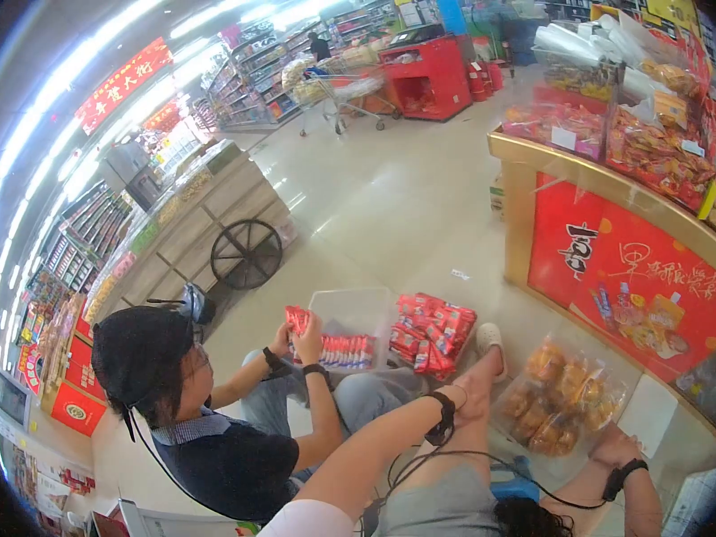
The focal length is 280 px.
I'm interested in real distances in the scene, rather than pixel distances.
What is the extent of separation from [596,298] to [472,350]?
0.539 m

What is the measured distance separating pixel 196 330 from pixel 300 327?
3.954ft

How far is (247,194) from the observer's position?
1.488m

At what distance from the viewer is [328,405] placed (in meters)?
0.598

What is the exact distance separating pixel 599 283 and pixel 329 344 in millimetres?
978

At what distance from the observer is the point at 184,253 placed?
1384 mm

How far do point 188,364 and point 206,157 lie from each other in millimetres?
1492

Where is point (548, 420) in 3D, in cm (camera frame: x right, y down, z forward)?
(48.7, 39.6, 50.2)

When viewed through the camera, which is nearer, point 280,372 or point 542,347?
point 542,347

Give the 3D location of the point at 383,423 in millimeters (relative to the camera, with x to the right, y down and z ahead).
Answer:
(38, 242, 379)

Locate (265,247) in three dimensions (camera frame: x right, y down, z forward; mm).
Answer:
(-596, -137, 1702)

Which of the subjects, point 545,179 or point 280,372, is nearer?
point 545,179

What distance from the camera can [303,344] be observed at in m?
0.693

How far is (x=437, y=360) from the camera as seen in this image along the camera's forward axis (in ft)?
2.933

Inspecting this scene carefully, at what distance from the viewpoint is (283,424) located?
30.03 inches

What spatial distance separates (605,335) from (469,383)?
73.0cm

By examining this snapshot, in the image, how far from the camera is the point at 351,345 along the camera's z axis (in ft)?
3.081

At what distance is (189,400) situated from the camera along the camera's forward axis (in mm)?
346

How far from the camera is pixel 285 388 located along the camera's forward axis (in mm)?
841

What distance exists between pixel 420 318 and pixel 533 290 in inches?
20.02
